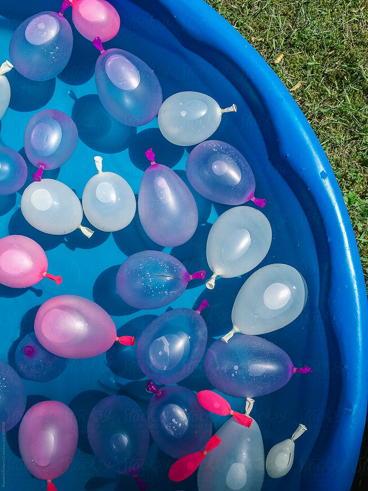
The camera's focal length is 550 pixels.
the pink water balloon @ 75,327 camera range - 48.0 cm.
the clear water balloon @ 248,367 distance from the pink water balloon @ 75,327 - 15.5 cm.
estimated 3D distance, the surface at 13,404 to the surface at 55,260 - 14.3 cm.
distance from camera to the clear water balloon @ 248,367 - 48.6 cm.
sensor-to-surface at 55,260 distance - 55.7 cm.
